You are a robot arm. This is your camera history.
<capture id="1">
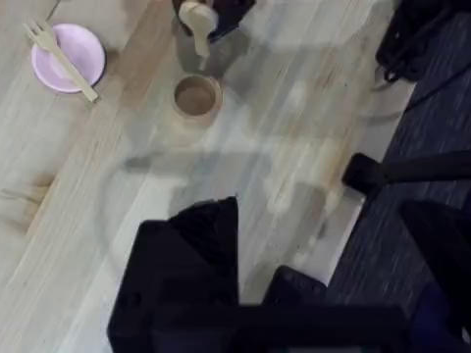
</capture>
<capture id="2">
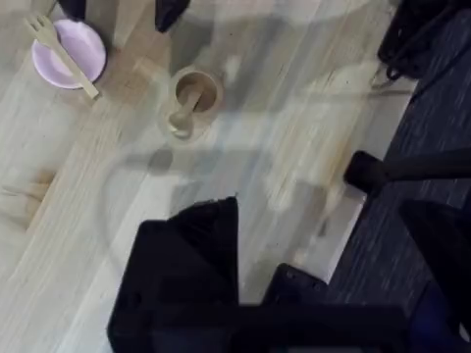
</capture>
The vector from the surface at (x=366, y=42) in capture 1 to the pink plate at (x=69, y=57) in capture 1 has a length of 14.8 inches.
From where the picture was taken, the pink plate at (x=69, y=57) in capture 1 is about 16.5 inches away.
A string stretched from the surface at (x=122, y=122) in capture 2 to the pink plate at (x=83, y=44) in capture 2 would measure 3.9 inches.
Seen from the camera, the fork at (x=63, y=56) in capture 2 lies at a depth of 16.1 inches.
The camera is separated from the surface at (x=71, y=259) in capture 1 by 16.3 inches.
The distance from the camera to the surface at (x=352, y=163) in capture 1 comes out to 18.3 inches.
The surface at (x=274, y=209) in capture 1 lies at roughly 17.8 inches from the camera.
